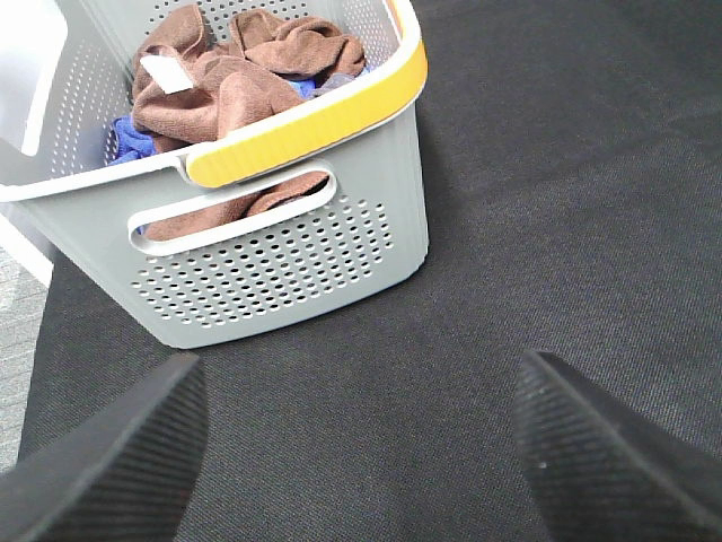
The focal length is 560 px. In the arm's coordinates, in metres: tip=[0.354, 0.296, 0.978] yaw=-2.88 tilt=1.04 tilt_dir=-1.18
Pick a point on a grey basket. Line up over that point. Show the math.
Grey basket: pixel (281, 272)
Going straight down, the gripper lands: below the image
Offset right in the image ≈ -0.088 m
Offset up in the image ≈ 0.169 m
Image right, in the arm's axes = (cos(yaw), sin(yaw)) = (cos(-2.88), sin(-2.88)) = (-0.966, -0.259)
Image up, in the arm's axes = (-sin(yaw), cos(yaw)) = (0.259, -0.966)
Move = offset right · image right + offset up · image up = -0.088 · (-0.966, -0.259) + 0.169 · (0.259, -0.966) = (0.129, -0.140) m
Goal = tip + move = (0.354, 0.296) + (0.129, -0.140) = (0.483, 0.156) m
Distance to move = √(0.129² + (-0.140)²) = 0.190 m
Lined up to begin with (within 0.02 m)? 0.190 ≥ 0.02, so no
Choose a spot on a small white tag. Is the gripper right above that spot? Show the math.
Small white tag: pixel (167, 73)
Going straight down, the gripper lands: below the image
Offset right in the image ≈ -0.155 m
Offset up in the image ≈ 0.290 m
Image right, in the arm's axes = (cos(yaw), sin(yaw)) = (cos(-2.88), sin(-2.88)) = (-0.966, -0.259)
Image up, in the arm's axes = (-sin(yaw), cos(yaw)) = (0.259, -0.966)
Move = offset right · image right + offset up · image up = -0.155 · (-0.966, -0.259) + 0.290 · (0.259, -0.966) = (0.225, -0.240) m
Goal = tip + move = (0.354, 0.296) + (0.225, -0.240) = (0.579, 0.056) m
Distance to move = √(0.225² + (-0.240)²) = 0.329 m
Lined up (within 0.02 m)? 0.329 ≥ 0.02, so no
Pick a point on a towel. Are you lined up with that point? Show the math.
Towel: pixel (213, 98)
Going straight down, the gripper lands: below the image
Offset right in the image ≈ -0.143 m
Offset up in the image ≈ 0.313 m
Image right, in the arm's axes = (cos(yaw), sin(yaw)) = (cos(-2.88), sin(-2.88)) = (-0.966, -0.259)
Image up, in the arm's axes = (-sin(yaw), cos(yaw)) = (0.259, -0.966)
Move = offset right · image right + offset up · image up = -0.143 · (-0.966, -0.259) + 0.313 · (0.259, -0.966) = (0.219, -0.265) m
Goal = tip + move = (0.354, 0.296) + (0.219, -0.265) = (0.573, 0.031) m
Distance to move = √(0.219² + (-0.265)²) = 0.344 m
Lined up (within 0.02 m)? 0.344 ≥ 0.02, so no
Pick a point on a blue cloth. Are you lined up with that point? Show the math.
Blue cloth: pixel (129, 141)
Going straight down, the gripper lands: below the image
Offset right in the image ≈ -0.239 m
Offset up in the image ≈ 0.325 m
Image right, in the arm's axes = (cos(yaw), sin(yaw)) = (cos(-2.88), sin(-2.88)) = (-0.966, -0.259)
Image up, in the arm's axes = (-sin(yaw), cos(yaw)) = (0.259, -0.966)
Move = offset right · image right + offset up · image up = -0.239 · (-0.966, -0.259) + 0.325 · (0.259, -0.966) = (0.315, -0.252) m
Goal = tip + move = (0.354, 0.296) + (0.315, -0.252) = (0.669, 0.044) m
Distance to move = √(0.315² + (-0.252)²) = 0.403 m
Lined up (within 0.02 m)? 0.403 ≥ 0.02, so no
